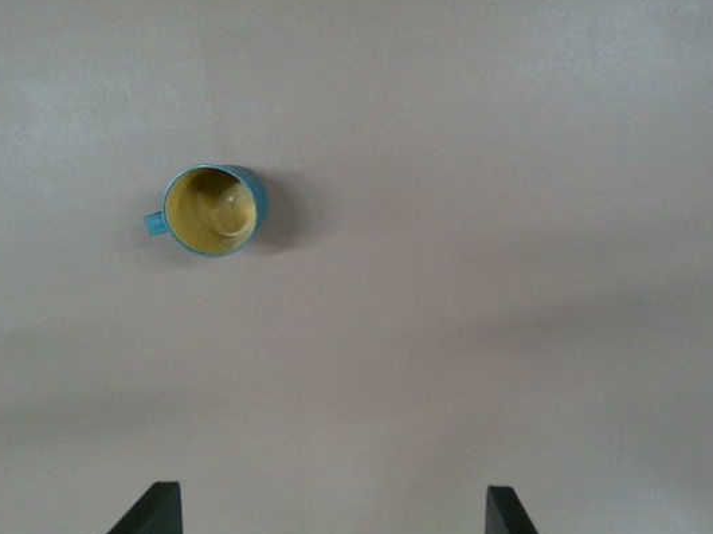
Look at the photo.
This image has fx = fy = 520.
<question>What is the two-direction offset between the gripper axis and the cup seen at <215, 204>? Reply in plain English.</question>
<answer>It's 15cm to the left and 12cm up.</answer>
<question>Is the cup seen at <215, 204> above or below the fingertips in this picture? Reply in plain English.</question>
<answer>The cup seen at <215, 204> appears above the fingertips in the picture.</answer>
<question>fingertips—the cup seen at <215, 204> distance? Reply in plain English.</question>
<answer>44cm away.</answer>
